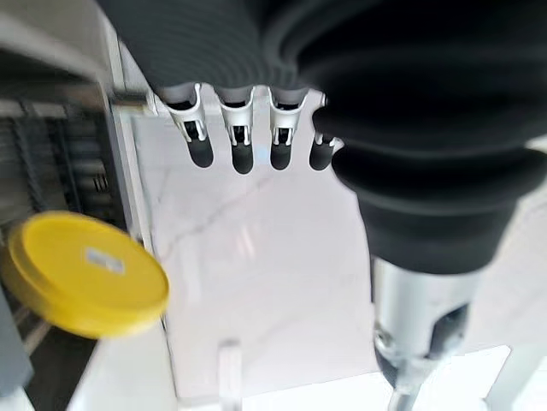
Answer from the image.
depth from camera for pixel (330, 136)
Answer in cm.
That's 6.6 centimetres.
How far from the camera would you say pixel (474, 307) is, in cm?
Looks like 99.3 centimetres.
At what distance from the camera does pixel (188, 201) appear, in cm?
Looks like 62.8 centimetres.
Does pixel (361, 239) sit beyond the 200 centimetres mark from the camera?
no
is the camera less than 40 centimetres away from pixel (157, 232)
no
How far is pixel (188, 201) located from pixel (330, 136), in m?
I'd say 0.606 metres.
